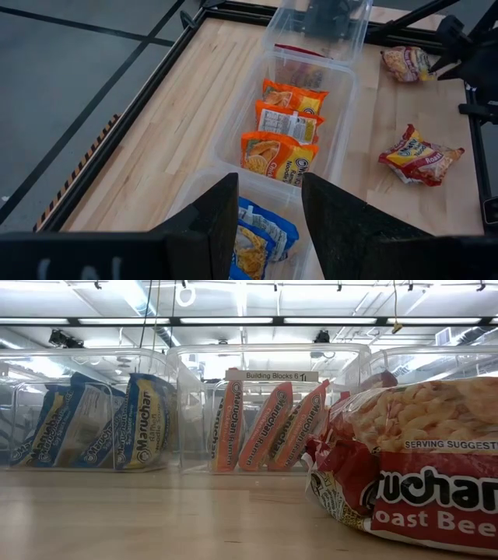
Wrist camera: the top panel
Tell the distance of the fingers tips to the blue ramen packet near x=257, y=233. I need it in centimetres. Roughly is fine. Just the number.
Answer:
27
